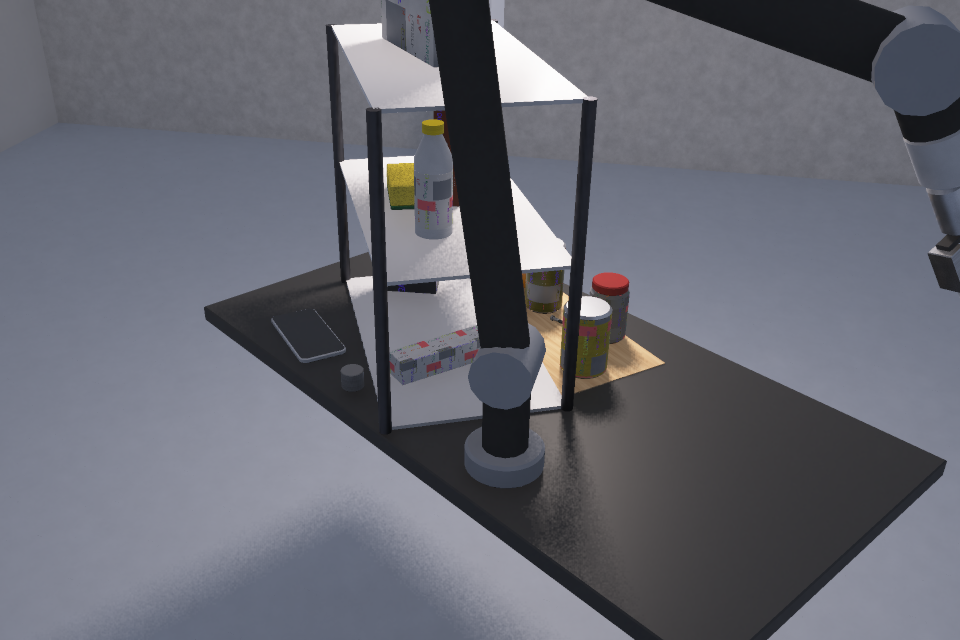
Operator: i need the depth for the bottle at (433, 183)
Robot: 4 ft
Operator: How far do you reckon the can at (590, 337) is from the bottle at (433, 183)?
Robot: 1 ft
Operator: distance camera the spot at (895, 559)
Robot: 7 ft
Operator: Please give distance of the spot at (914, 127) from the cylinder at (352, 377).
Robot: 3 ft
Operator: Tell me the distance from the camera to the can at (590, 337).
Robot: 5 ft
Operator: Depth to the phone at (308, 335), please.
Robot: 5 ft
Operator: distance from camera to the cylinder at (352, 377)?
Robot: 5 ft
